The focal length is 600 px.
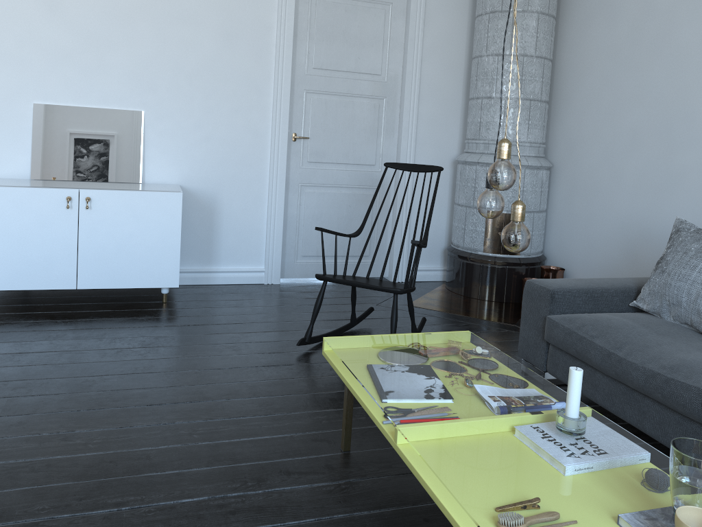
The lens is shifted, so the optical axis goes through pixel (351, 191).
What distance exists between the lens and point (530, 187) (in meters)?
4.46

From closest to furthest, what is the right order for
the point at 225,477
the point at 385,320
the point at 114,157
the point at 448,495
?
the point at 448,495
the point at 225,477
the point at 385,320
the point at 114,157

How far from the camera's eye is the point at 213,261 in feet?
14.7

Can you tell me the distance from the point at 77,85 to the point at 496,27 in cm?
299

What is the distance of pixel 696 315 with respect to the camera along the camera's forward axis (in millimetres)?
2592

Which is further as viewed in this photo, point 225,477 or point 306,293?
point 306,293

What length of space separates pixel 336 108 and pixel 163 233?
167 centimetres

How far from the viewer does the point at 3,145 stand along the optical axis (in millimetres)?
3974

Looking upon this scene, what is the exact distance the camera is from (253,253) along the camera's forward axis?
4565 millimetres

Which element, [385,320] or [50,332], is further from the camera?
[385,320]

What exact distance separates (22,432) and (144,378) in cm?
60

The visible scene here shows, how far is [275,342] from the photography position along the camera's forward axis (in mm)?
3294

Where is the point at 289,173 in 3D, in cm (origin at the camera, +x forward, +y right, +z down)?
(465, -47, -13)

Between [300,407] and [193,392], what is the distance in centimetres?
47

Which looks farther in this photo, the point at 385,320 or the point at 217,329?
the point at 385,320

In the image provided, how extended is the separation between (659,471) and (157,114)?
381 inches

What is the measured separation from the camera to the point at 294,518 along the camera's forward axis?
5.83 ft

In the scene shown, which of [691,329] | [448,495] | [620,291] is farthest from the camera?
[620,291]

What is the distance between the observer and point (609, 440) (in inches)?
391

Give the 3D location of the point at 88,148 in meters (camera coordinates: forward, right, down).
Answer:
(4.11, -1.78, -0.29)

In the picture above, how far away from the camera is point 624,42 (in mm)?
4022

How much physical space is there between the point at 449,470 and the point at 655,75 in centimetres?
776

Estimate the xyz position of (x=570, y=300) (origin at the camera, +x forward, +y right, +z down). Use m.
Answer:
(2.88, 1.05, 0.52)
